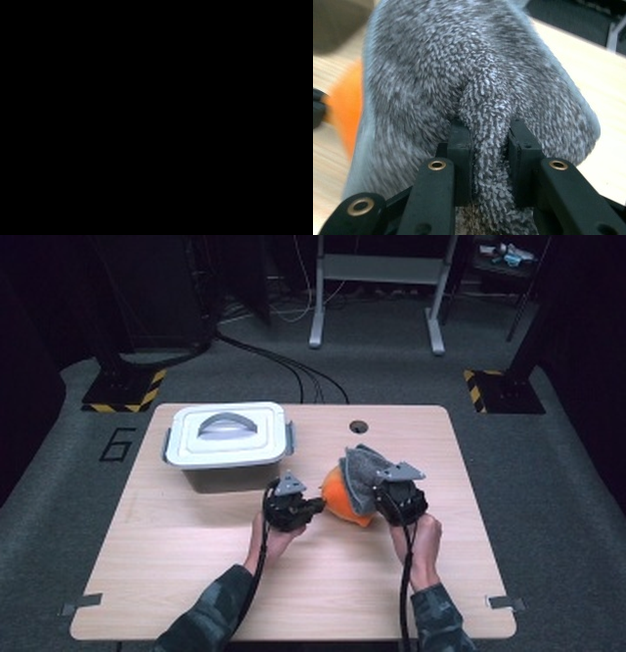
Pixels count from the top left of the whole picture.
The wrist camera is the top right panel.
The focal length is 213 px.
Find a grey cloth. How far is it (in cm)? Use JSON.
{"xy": [474, 73], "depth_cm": 8.9}
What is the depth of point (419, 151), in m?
0.091
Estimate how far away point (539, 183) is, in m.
0.071
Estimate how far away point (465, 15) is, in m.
0.096
